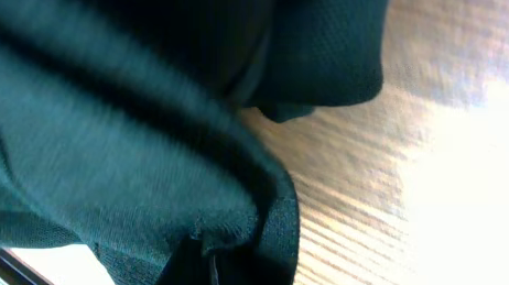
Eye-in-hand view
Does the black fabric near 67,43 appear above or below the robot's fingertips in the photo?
above
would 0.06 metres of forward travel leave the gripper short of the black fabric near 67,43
no
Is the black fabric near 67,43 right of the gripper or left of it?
left
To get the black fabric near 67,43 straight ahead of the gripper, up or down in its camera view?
up
